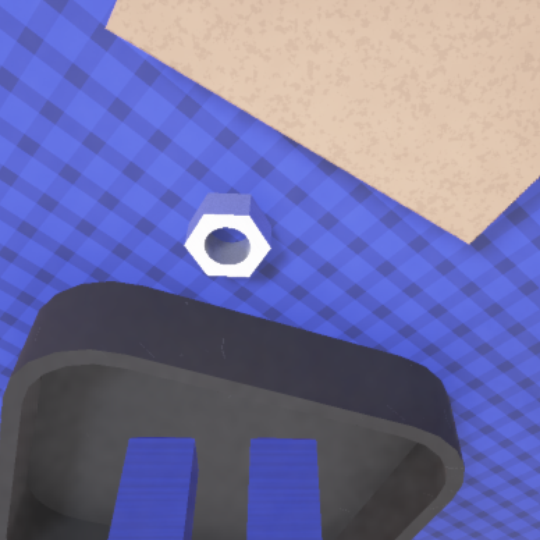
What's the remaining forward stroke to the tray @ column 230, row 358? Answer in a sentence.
Moving straight along its axis, the tool tip reaches the level of the tray @ column 230, row 358 after 0.089 m.
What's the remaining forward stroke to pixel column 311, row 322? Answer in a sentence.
Moving straight along its axis, the tool tip reaches the level of pixel column 311, row 322 after 0.115 m.
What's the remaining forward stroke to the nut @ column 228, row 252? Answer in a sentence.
Moving straight along its axis, the tool tip reaches the level of the nut @ column 228, row 252 after 0.109 m.
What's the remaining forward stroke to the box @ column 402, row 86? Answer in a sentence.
Moving straight along its axis, the tool tip reaches the level of the box @ column 402, row 86 after 0.087 m.
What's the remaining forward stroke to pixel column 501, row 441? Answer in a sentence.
Moving straight along its axis, the tool tip reaches the level of pixel column 501, row 441 after 0.115 m.
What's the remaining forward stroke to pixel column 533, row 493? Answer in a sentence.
Moving straight along its axis, the tool tip reaches the level of pixel column 533, row 493 after 0.115 m.
